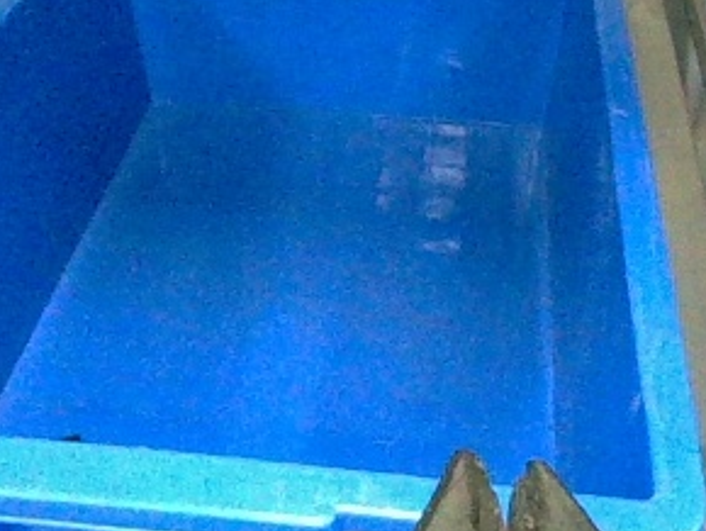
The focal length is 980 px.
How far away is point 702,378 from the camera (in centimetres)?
48.8

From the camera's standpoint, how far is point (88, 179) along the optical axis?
0.65m

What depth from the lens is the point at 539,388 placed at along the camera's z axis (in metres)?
0.55

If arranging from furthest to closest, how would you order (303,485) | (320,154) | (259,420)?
(320,154) > (259,420) > (303,485)

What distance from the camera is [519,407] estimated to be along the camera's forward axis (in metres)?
0.54

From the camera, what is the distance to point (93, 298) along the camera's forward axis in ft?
1.99

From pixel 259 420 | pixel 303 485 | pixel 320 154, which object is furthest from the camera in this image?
pixel 320 154

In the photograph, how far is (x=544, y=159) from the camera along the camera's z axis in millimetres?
694

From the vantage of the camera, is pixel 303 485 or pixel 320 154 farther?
pixel 320 154

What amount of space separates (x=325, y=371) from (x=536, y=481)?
476mm

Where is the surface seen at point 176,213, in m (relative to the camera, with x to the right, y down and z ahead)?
(-0.119, -0.035, 0.671)

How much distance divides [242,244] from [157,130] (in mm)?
150

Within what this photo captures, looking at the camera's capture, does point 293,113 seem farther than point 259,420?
Yes

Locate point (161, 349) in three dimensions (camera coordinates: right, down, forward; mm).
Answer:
(-111, 49, 575)

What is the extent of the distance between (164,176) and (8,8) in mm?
186

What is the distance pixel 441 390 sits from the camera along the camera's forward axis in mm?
553

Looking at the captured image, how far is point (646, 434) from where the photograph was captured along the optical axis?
322 millimetres

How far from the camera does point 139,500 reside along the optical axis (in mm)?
292

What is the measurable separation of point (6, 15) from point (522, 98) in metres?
0.37

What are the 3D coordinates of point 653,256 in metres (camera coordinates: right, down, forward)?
(0.125, -0.003, 0.396)

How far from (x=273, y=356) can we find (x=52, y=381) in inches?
4.88

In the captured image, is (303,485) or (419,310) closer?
(303,485)

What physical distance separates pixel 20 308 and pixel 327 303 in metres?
0.18
